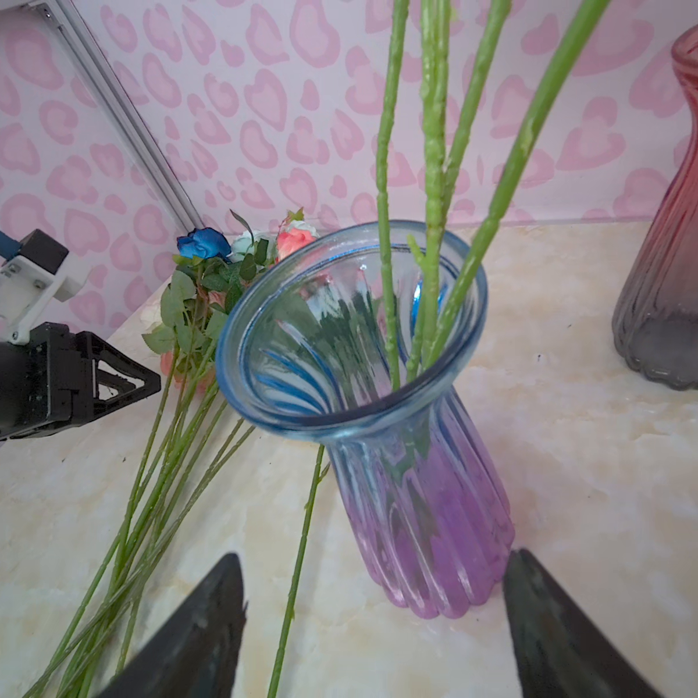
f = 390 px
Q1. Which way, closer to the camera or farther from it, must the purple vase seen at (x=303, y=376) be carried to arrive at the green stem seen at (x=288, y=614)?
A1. farther

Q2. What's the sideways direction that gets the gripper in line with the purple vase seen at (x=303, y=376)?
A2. left

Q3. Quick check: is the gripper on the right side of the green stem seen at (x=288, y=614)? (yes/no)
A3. yes

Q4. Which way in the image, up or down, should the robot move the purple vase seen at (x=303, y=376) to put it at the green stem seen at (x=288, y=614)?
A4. down

